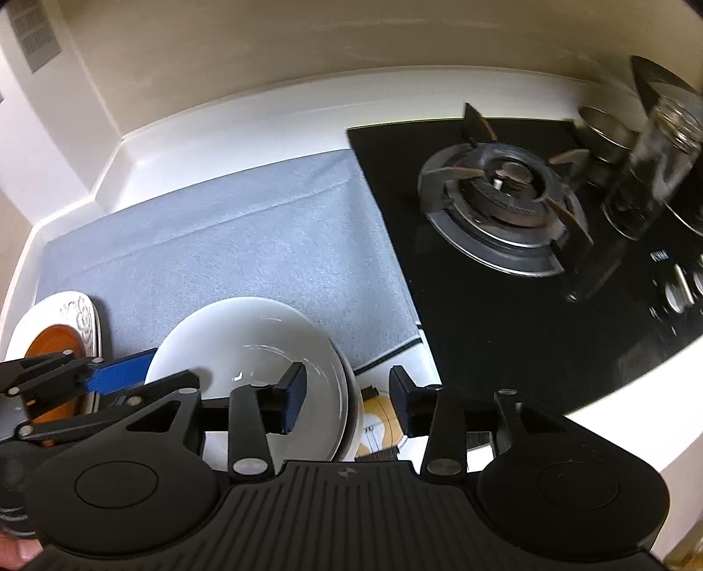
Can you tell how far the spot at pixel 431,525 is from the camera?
4.2 cm
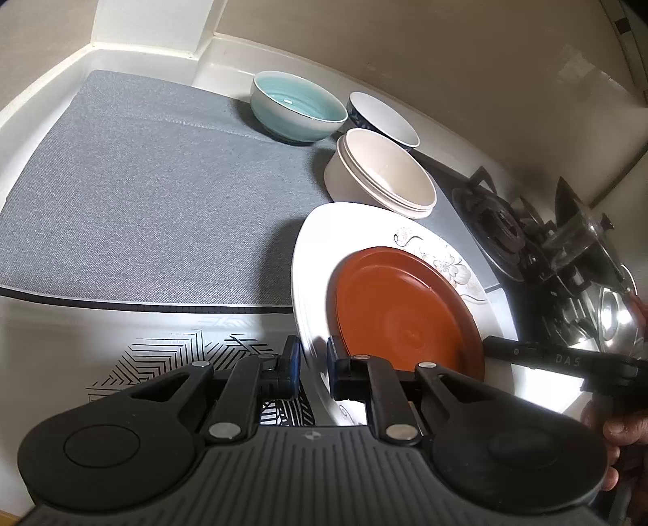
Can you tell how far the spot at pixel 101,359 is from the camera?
13.2 cm
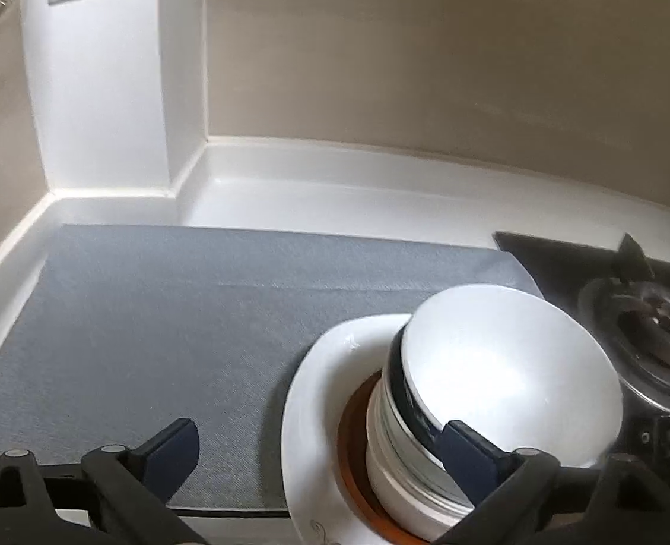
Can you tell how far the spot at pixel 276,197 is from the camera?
50.5 cm
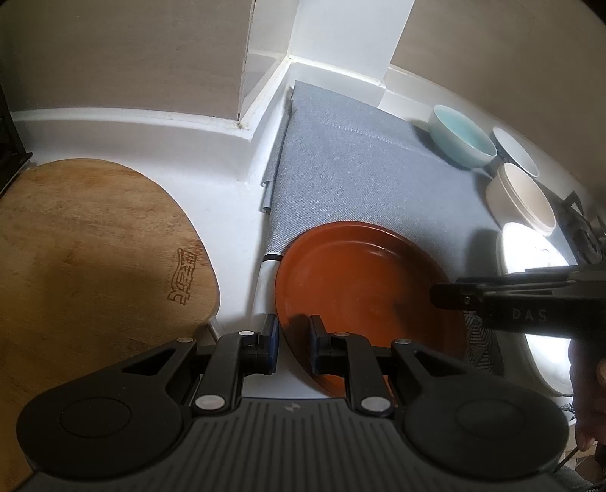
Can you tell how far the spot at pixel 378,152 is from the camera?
32.0 cm
